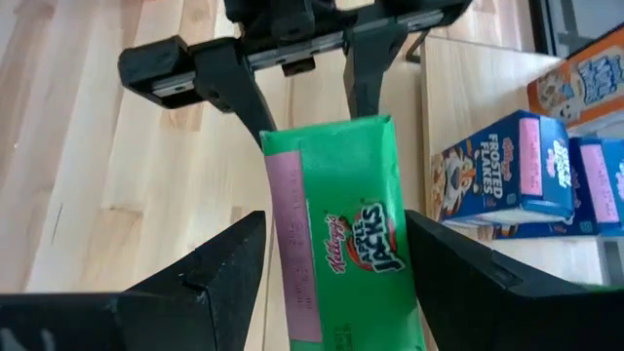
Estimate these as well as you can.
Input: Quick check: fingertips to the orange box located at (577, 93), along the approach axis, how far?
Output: Around 0.234 meters forward.
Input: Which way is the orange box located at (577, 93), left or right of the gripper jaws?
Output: Right, as far as I can tell.
